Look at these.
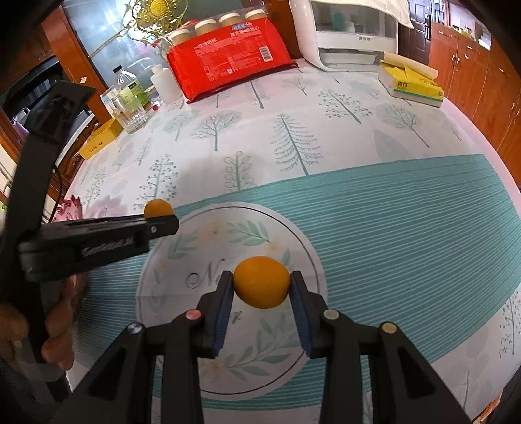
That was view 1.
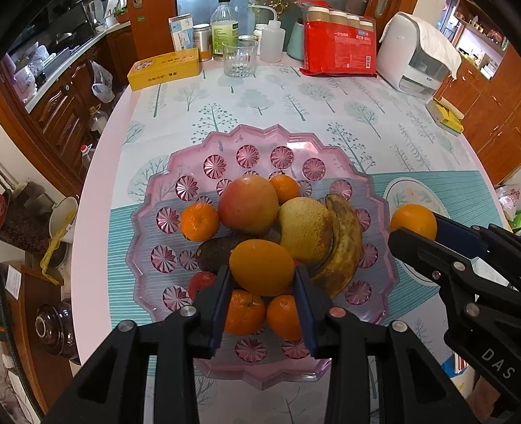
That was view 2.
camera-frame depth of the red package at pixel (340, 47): 39.8 centimeters.
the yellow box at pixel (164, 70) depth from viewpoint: 38.4 centimeters.
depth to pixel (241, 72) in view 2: 41.7 centimeters.
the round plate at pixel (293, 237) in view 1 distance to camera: 18.7 centimeters.
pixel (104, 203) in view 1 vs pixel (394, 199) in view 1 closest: Pixel (394, 199) in view 1.
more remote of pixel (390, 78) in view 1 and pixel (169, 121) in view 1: Pixel (169, 121) in view 1.
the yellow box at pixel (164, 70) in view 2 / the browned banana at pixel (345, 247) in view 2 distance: 52.2 centimeters.
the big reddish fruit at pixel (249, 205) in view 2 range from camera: 20.2 centimeters.
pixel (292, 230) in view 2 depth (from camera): 19.5 centimeters.
